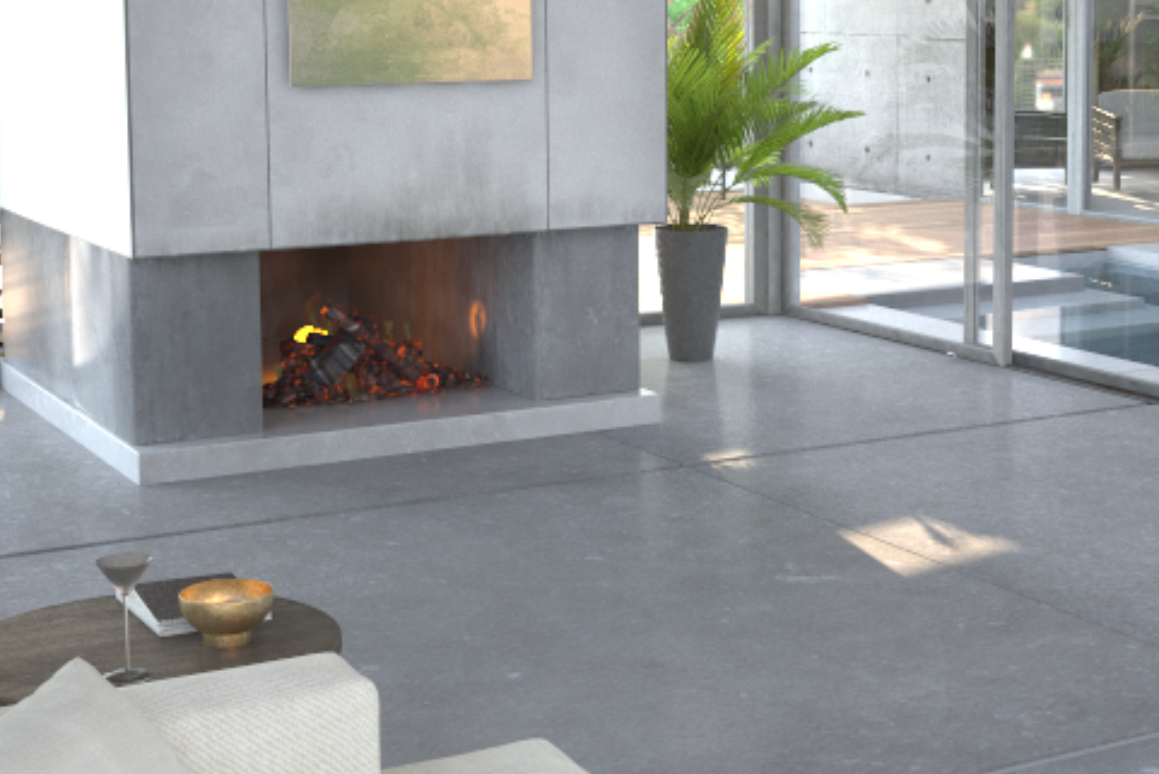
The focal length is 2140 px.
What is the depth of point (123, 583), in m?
3.753
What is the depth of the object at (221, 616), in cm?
401.4
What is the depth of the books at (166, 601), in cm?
422.9
